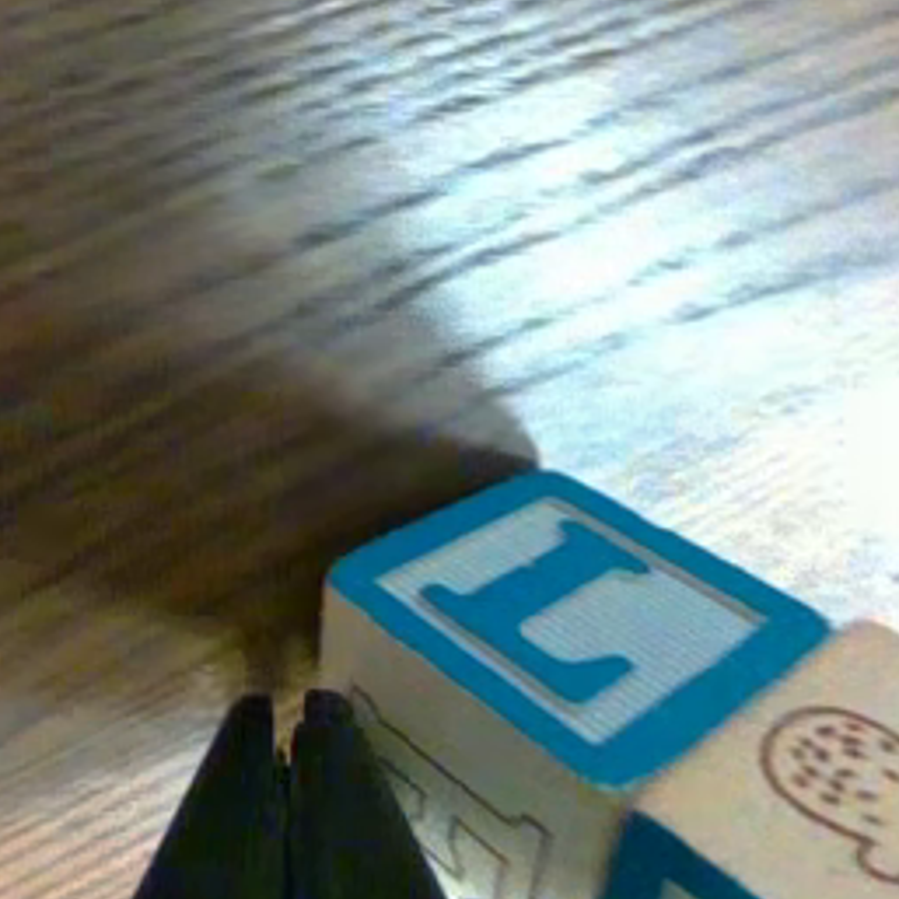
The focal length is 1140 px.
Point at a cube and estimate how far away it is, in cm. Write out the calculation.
Pixel: (550, 641)
Opposite edges: (344, 560), (641, 778)
Apparent size = sqrt((641 - 344)**2 + (778 - 560)**2) = 368 px
True size ~ 2.9 cm
Distance = focal length * true size / apparent size = 1140 * 2.9 / 368 = 9.0 cm
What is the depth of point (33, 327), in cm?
7.7
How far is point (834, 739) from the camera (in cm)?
8.1
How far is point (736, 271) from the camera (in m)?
0.114
